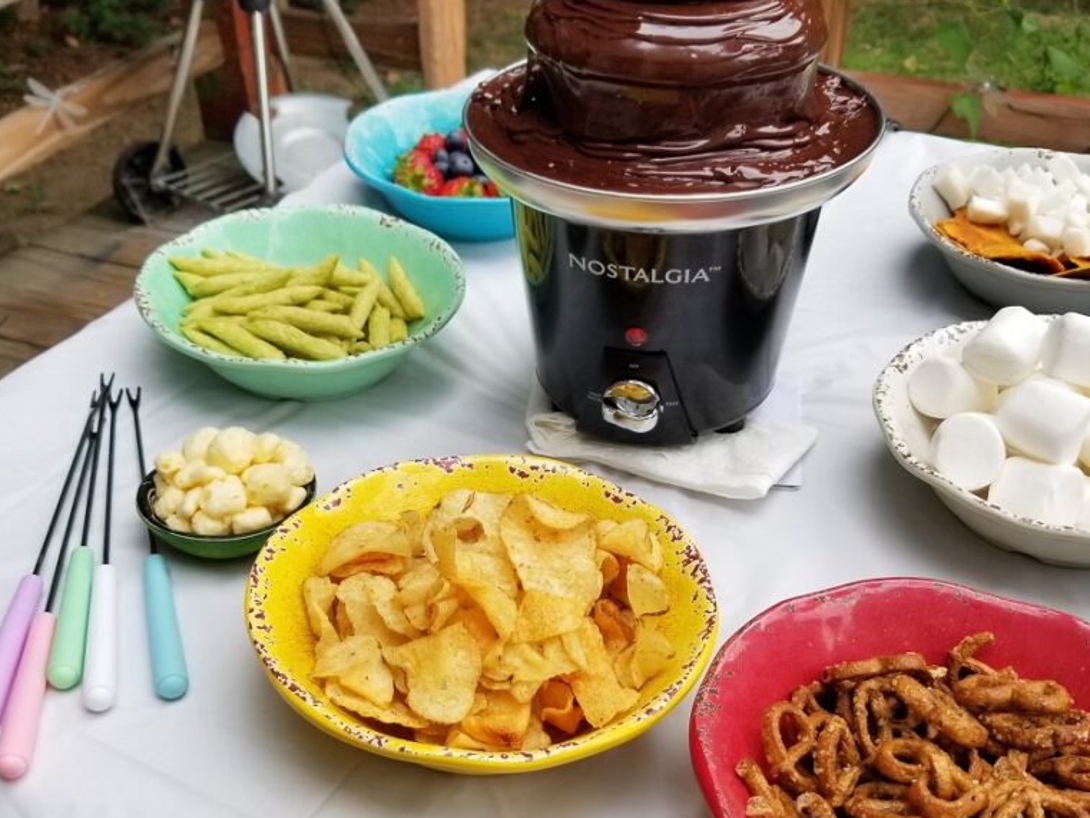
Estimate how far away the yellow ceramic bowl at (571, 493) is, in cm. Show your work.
Edge pixels: (242, 609), (718, 609)
Physical size: about 19.6 cm
Size in pixels = 718 - 242 = 476 px
Focal length: about 1160 px
Distance = focal length * physical size / size in pixels = 1160 * 19.6 / 476 = 47.8 cm
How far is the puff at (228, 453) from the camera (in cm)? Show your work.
Edge pixels: (205, 453), (255, 453)
Physical size: about 2.3 cm
Size in pixels = 255 - 205 = 50 px
Distance = focal length * physical size / size in pixels = 1160 * 2.3 / 50 = 53.4 cm
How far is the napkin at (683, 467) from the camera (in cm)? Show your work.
Edge pixels: (526, 446), (816, 435)
Physical size: about 15.5 cm
Size in pixels = sqrt((816 - 526)^2 + (446 - 435)^2) = 290 px
Distance = focal length * physical size / size in pixels = 1160 * 15.5 / 290 = 62.0 cm
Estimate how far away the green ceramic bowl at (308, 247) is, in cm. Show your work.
Edge pixels: (132, 295), (465, 295)
Physical size: about 19.0 cm
Size in pixels = 465 - 132 = 333 px
Distance = focal length * physical size / size in pixels = 1160 * 19.0 / 333 = 66.2 cm
